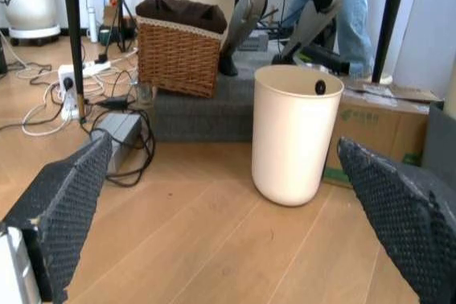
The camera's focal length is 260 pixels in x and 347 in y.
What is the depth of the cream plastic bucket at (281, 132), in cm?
64.5
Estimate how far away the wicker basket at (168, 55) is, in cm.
96.1
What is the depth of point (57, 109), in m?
1.211
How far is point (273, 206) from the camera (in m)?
0.730
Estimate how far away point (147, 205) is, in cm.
72.6
